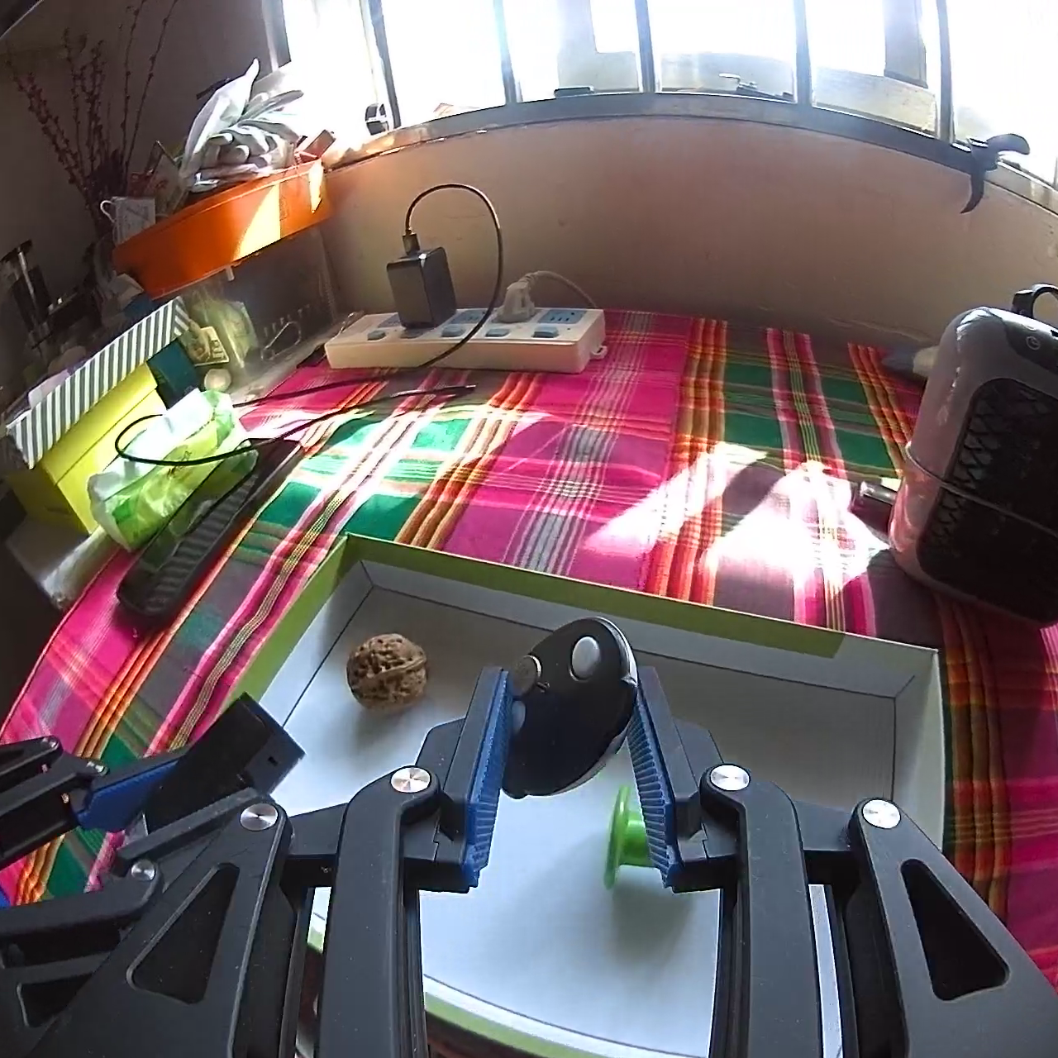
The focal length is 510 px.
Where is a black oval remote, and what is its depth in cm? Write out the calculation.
Location: (573, 684)
Endpoints: (566, 790), (578, 620)
Size in pixels = √((578 − 566)² + (790 − 620)²) = 170 px
True size ≈ 3.9 cm
Depth = focal length × true size ÷ size in pixels = 510 × 3.9 ÷ 170 = 11.7 cm
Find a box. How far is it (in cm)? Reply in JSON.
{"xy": [550, 964], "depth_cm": 11.9}
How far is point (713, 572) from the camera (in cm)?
22.0
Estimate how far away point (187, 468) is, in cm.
29.4
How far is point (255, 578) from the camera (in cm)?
24.7
